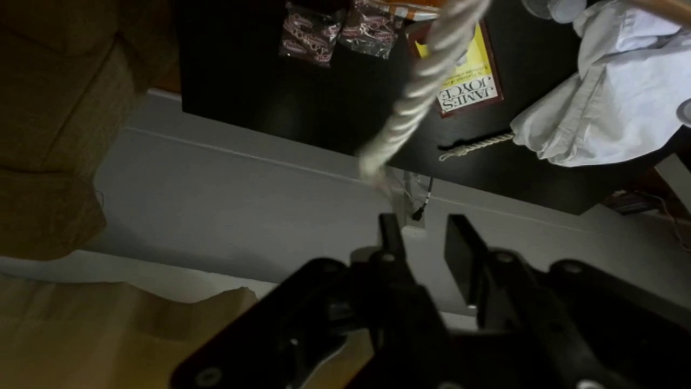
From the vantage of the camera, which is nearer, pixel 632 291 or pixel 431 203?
pixel 632 291

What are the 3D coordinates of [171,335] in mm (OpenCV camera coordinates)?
(-359, 284, 807)

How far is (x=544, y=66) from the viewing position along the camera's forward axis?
0.614 meters

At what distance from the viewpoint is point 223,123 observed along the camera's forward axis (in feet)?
4.200

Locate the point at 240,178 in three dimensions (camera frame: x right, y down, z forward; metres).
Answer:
(-0.323, -0.053, 1.186)

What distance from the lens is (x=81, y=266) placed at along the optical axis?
84.6 cm

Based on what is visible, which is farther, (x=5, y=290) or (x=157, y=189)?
(x=157, y=189)

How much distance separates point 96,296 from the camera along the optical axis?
780mm

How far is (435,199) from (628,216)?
907mm

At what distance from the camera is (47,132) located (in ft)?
2.011

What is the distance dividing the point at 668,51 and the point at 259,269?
0.921 m

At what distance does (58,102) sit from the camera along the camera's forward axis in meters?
0.631

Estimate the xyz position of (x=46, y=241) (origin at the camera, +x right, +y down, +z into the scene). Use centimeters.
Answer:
(-49.6, 7.5, 65.2)

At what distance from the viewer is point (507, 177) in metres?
0.837

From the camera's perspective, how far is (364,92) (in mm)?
680

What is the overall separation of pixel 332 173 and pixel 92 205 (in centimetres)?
72.1

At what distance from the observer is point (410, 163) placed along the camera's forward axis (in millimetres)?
826

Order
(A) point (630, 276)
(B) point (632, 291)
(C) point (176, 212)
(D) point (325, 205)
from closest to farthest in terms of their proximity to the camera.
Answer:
(B) point (632, 291) < (C) point (176, 212) < (D) point (325, 205) < (A) point (630, 276)

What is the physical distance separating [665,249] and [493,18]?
156.5cm

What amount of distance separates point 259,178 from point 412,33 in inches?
29.53

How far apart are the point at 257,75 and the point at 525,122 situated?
1.528 ft

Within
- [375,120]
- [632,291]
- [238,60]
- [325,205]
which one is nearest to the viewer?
[632,291]

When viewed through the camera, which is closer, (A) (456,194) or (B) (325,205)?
(B) (325,205)
